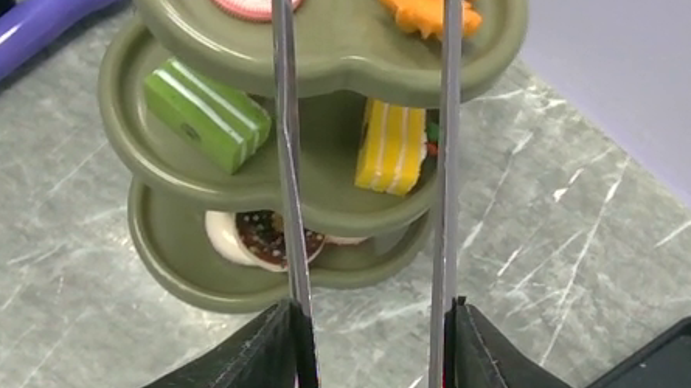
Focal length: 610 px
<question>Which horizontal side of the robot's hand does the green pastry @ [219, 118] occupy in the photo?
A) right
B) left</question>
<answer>B</answer>
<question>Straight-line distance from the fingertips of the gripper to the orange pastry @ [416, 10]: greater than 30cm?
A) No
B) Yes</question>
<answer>A</answer>
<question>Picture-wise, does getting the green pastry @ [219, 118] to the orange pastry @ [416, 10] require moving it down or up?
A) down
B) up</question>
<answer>B</answer>
